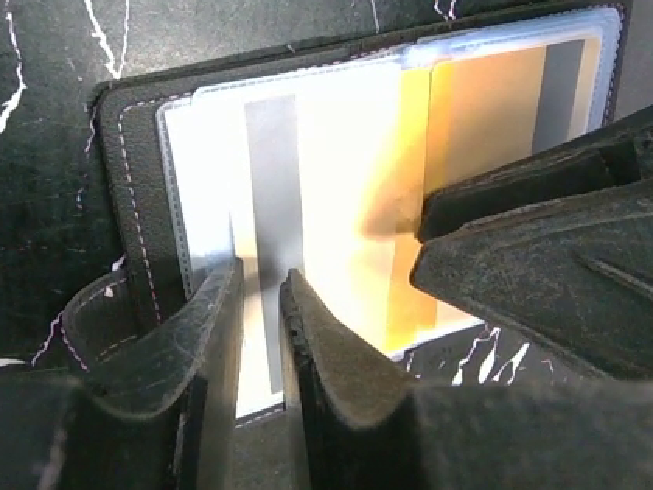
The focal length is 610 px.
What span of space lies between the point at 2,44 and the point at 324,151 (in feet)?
0.243

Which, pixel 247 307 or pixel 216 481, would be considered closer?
pixel 216 481

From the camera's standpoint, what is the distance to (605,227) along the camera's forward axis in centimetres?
12.8

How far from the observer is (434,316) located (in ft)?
0.633

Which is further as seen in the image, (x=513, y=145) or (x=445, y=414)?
(x=513, y=145)

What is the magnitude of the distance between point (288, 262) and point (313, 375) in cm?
7.3

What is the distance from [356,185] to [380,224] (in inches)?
0.59

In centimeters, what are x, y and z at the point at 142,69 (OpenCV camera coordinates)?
(-3.8, -3.6, 12.0)

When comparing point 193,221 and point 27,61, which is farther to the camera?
point 193,221

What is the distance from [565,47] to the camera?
16.9cm

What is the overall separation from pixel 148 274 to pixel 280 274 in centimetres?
3.4

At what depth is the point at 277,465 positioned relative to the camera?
20.0cm

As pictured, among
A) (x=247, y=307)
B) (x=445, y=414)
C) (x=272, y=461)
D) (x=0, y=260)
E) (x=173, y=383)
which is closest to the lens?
(x=445, y=414)

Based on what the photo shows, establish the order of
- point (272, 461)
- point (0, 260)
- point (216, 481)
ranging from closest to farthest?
point (216, 481), point (0, 260), point (272, 461)

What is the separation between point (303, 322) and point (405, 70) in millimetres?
73

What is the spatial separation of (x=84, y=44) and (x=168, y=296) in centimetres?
6.0

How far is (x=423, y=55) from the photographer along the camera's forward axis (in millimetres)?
150

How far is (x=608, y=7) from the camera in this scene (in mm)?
178

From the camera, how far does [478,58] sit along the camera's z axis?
0.157 metres

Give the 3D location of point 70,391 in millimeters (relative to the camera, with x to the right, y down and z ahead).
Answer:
(-15, 9, 36)

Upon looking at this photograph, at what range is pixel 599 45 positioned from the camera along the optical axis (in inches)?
6.91

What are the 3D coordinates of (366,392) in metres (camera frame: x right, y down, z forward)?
(0.005, 0.018, 0.077)

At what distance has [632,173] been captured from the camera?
155mm
